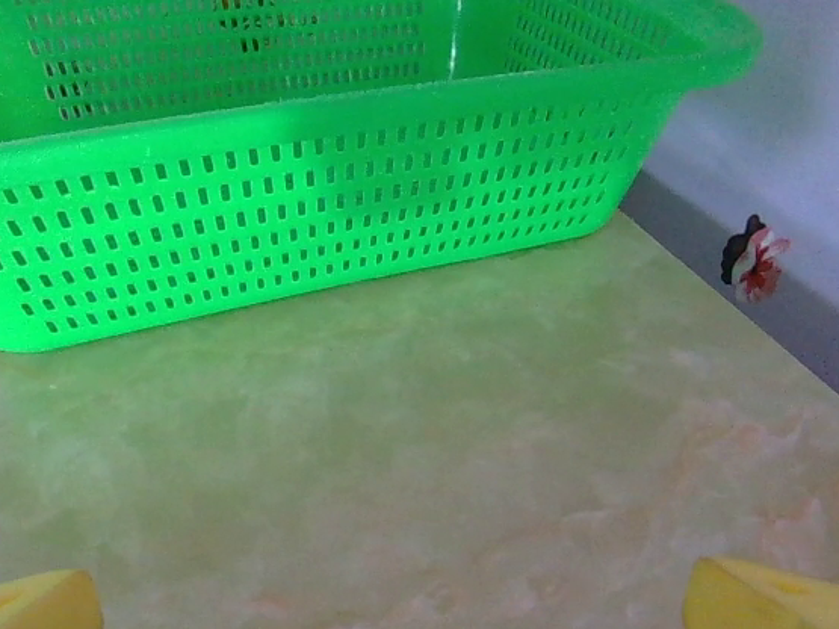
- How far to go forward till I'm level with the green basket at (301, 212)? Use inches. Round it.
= 6
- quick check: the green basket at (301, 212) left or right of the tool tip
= left
